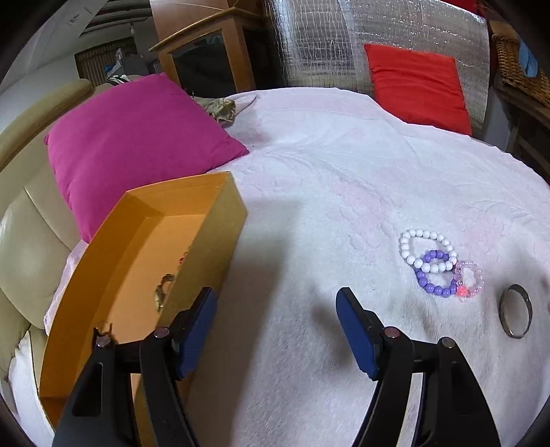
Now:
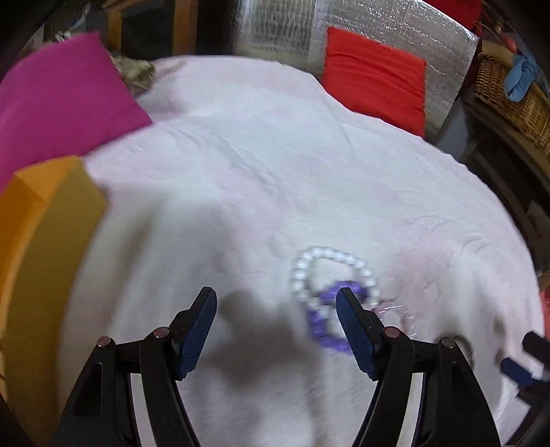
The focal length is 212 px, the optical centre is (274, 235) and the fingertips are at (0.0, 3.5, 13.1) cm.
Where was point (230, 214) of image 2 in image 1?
[350, 211]
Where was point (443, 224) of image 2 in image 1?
[494, 206]
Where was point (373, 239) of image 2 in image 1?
[446, 221]
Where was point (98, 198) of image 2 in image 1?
[242, 206]
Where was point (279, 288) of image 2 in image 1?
[395, 256]
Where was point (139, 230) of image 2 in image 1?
[284, 228]
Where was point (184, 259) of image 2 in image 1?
[327, 242]
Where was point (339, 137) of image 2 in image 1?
[405, 149]
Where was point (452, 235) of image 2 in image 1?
[502, 213]
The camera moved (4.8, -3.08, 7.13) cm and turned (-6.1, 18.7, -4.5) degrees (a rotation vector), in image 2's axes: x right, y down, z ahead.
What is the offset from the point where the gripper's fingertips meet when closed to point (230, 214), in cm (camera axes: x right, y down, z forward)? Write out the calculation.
In image 1: (350, 211)
Lens distortion: too large to triangulate
Depth by eye ≈ 17.0 cm
Right of the camera = (x − centre x) × depth / focal length = (230 − 274) × 17.0 / 212 = -3.5 cm
Down from the camera = (y − centre y) × depth / focal length = (214 − 235) × 17.0 / 212 = -1.7 cm
Offset = (right, down, depth) − fingertips = (-3.5, -1.7, 17.0) − (0.0, 3.5, 13.1) = (-3.5, -5.2, 3.9) cm
Between the fingers? no
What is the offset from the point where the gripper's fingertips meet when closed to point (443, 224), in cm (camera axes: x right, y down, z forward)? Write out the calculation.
In image 1: (494, 206)
Lens distortion: too large to triangulate
Depth by eye ≈ 20.1 cm
Right of the camera ≈ 21.0 cm
Down from the camera ≈ -1.4 cm
Offset = (right, down, depth) − fingertips = (21.0, -1.4, 20.1) − (0.0, 3.5, 13.1) = (21.0, -4.9, 7.0) cm
Between the fingers? no
